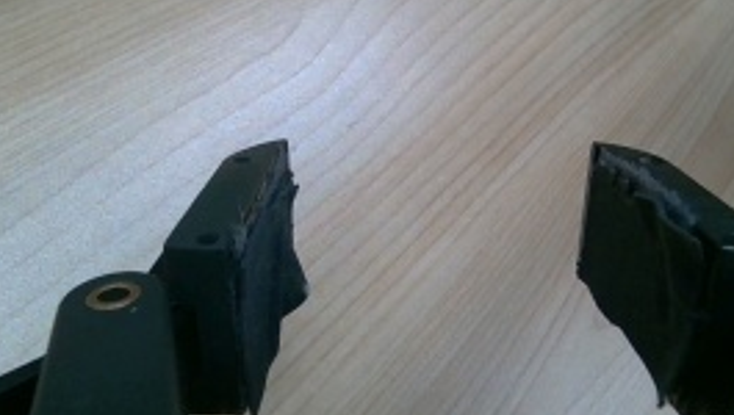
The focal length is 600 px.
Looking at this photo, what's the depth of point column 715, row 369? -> 76 mm.
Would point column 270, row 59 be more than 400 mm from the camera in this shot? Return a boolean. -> False
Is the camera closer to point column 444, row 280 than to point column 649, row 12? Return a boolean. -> True
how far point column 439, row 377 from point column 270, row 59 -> Estimated: 100 mm.
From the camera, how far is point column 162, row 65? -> Depth: 161 mm.
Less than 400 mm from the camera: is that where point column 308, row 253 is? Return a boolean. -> True
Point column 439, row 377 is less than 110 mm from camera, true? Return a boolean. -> False
